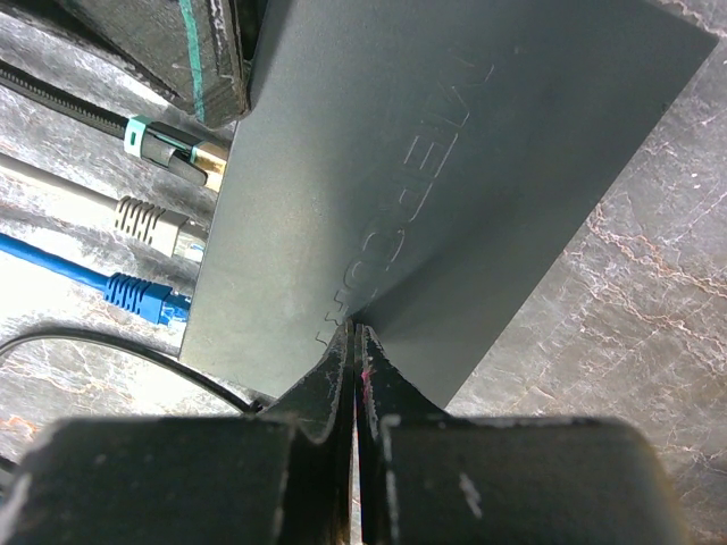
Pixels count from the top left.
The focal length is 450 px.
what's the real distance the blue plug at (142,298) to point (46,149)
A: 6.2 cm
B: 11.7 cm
A: 6.2 cm

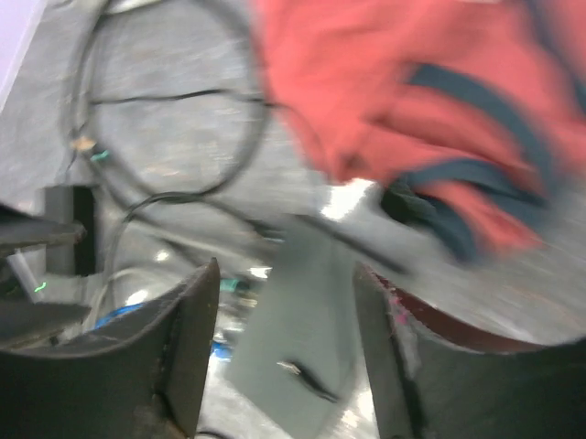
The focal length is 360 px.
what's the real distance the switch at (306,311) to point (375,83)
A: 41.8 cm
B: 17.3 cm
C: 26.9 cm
B: 17.3 cm

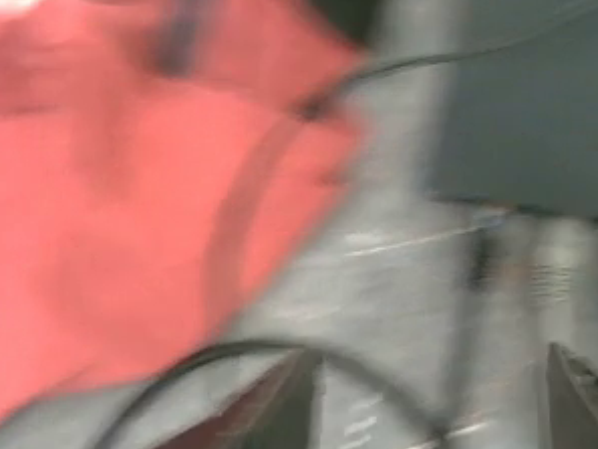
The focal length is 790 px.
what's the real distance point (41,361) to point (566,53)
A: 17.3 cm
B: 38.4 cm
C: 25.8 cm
C: 25.8 cm

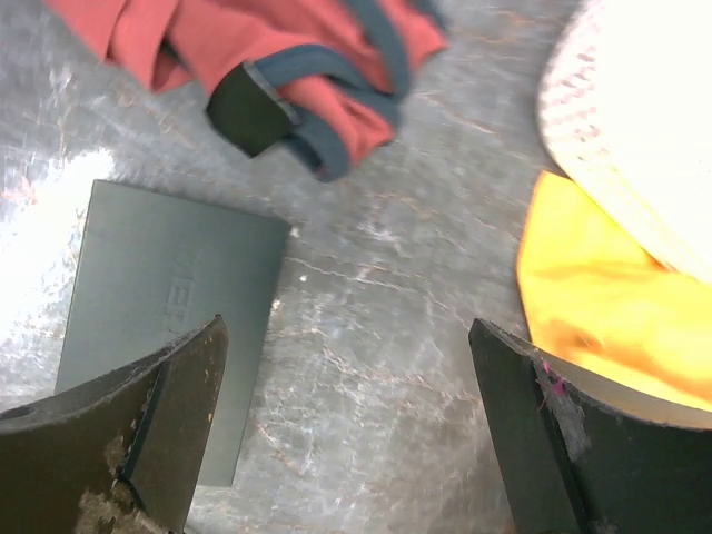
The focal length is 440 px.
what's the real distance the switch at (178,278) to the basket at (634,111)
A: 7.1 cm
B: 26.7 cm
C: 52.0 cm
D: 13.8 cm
B: 26.7 cm

